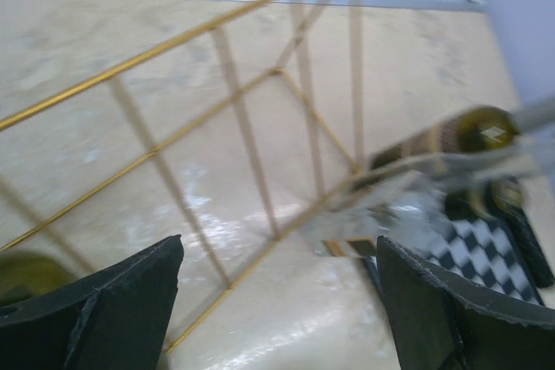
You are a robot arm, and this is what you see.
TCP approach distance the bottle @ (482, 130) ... 20.8 cm
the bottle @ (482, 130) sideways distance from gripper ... 21.5 cm to the right
